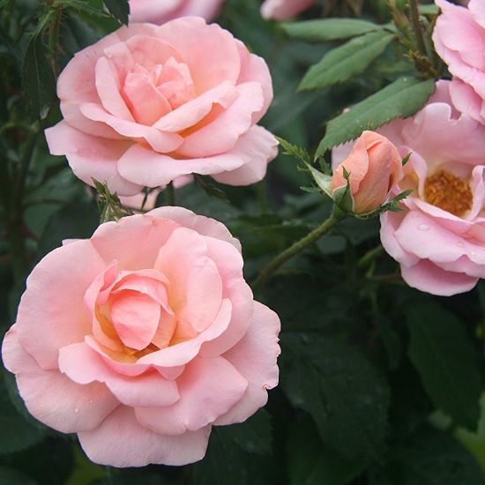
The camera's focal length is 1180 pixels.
Q1. How far does the pale pink petal at (140, 443) lie from the point of view of this shot? A rough figure will do. Reply in plain English.
A1. The depth is 15 inches.

Q2. How far does the spot at (459, 382) lie from the point of view of this shot? A rough figure will do. Reply in plain English.
A2. The depth is 20 inches.

Q3. How far does the green stem at (297, 248) lie from the point of view of this shot? A rough figure will do. Reply in plain English.
A3. The depth is 17 inches.

Q4. How far does the green leaf at (336, 392) lie from the point of view of this shot? A rough figure will do. Reply in plain English.
A4. The depth is 19 inches.

Q5. How far does the pink rose at (164, 108) lie from the point of view of this shot? A rough figure will do. Reply in plain English.
A5. The depth is 16 inches.

Q6. How far does the orange rose bud at (369, 171) lie from the point of view of this shot? A rough figure will do. Reply in plain English.
A6. The depth is 15 inches.

Q7. Please estimate how far the green stem at (297, 248) lies from the pale pink petal at (140, 443). A rough figure will do. Reply in plain English.
A7. It comes to 4 inches.

Q8. Along the viewing direction, how far away is the spot at (144, 126)? A rough figure will do. Reply in plain English.
A8. The spot at (144, 126) sits about 16 inches away.

